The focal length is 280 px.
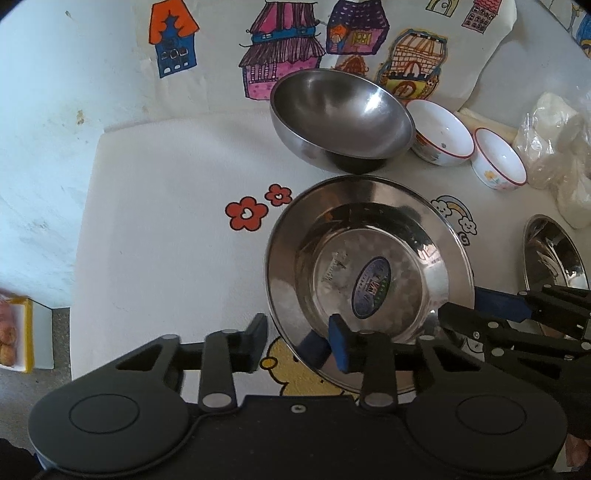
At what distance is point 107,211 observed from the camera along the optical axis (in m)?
0.194

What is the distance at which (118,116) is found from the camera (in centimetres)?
22.0

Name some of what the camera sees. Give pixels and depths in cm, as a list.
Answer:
- bench (166, 229): 19.6 cm
- deep steel bowl (342, 118): 23.6 cm

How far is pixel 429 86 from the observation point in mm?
256

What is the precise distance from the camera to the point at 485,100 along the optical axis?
10.97 inches

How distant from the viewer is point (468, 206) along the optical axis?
0.251m

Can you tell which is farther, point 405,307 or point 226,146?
point 226,146

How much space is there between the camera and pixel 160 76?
0.650 feet

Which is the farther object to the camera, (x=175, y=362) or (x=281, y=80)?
(x=281, y=80)

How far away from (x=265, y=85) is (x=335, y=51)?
79 mm

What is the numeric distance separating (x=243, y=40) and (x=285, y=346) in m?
0.254

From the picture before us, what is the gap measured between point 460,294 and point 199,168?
23.9cm

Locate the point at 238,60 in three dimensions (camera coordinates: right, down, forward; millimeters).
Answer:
(-56, -180, 206)

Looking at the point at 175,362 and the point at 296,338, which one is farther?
the point at 296,338

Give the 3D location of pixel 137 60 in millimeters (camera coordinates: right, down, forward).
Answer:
(-145, -176, 172)

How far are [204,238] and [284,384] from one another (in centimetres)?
11.8

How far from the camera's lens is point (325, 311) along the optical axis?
7.35 inches

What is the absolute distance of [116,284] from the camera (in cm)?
17.3
